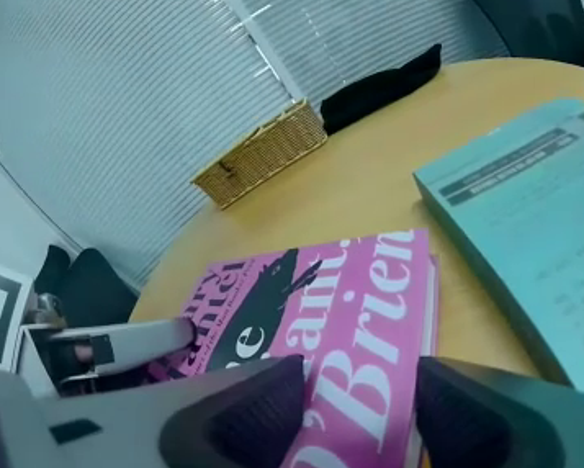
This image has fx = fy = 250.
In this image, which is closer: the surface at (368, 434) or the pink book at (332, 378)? surface at (368, 434)
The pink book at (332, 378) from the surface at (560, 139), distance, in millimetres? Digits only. 207
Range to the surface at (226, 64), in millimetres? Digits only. 685
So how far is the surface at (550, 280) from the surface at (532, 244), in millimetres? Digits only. 22
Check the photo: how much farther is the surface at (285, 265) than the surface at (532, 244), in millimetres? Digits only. 97
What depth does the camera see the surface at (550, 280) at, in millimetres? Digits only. 67
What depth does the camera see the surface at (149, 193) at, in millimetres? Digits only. 877
